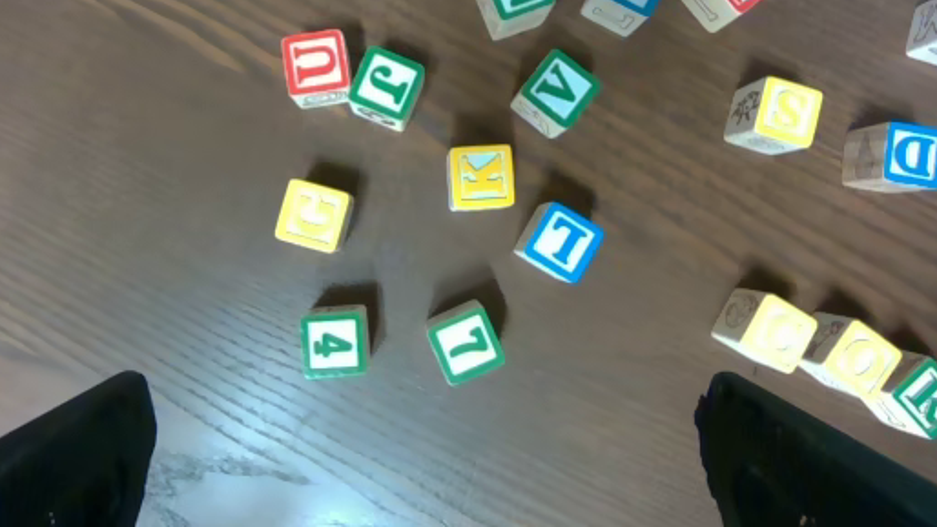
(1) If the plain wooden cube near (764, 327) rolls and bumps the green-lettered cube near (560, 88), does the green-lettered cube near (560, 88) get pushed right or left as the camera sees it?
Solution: left
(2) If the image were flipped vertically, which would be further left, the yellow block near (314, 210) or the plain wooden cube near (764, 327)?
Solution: the yellow block
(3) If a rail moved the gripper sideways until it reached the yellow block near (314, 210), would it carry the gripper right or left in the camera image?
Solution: left
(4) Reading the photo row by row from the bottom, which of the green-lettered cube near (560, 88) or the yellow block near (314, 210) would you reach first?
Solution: the yellow block
